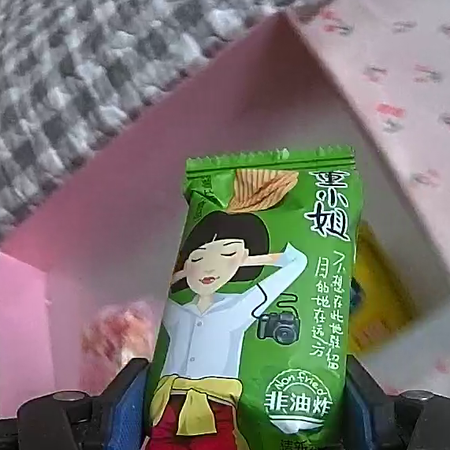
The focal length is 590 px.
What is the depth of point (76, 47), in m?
0.382
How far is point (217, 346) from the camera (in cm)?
11.9
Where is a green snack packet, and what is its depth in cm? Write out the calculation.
Location: (248, 371)
Endpoints: (161, 326), (346, 333)
Size in pixels = sqrt((346 - 161)^2 + (333 - 326)^2) = 185 px
Physical size: about 3.9 cm
Distance = focal length * physical size / size in pixels = 590 * 3.9 / 185 = 12.4 cm
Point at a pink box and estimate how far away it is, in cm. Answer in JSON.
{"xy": [99, 243], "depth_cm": 38.2}
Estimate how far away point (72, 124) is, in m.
0.377
